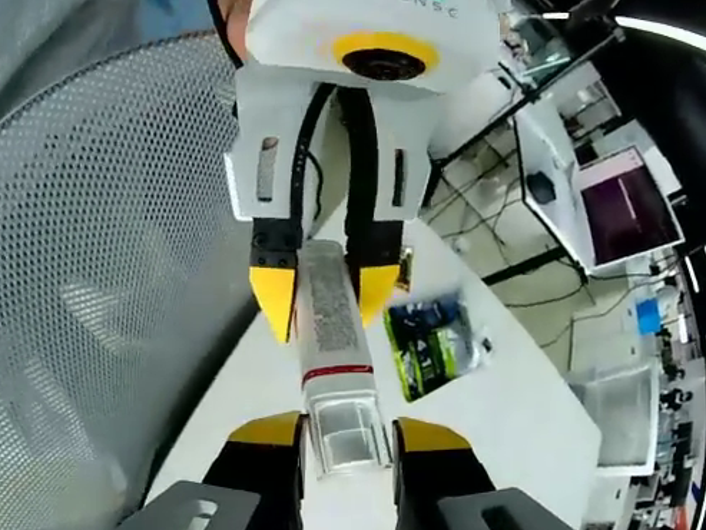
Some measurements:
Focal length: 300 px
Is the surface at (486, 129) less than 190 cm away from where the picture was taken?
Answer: yes
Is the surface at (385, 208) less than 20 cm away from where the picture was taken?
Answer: yes
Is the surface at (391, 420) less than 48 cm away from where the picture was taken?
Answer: yes
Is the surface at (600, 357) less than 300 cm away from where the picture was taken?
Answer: yes
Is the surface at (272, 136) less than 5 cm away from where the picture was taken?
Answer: no
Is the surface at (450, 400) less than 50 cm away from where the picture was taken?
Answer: yes
